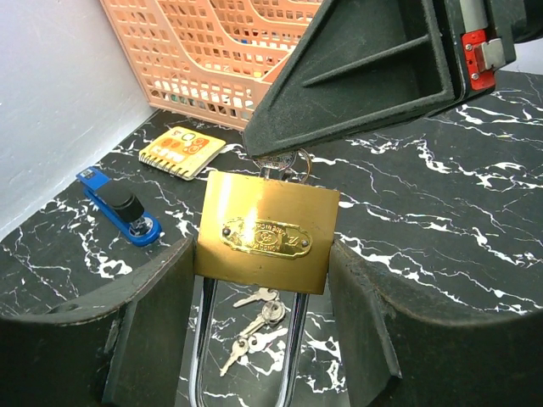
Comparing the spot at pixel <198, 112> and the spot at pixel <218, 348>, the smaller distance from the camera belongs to the spot at pixel <218, 348>.
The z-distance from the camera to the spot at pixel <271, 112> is 14 centimeters.
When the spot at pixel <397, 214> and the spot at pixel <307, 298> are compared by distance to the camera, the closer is the spot at pixel <307, 298>.
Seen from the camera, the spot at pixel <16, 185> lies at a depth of 43 centimeters.
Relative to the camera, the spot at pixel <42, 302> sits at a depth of 35 centimeters.
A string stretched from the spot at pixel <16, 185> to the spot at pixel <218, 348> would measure 36 centimeters.
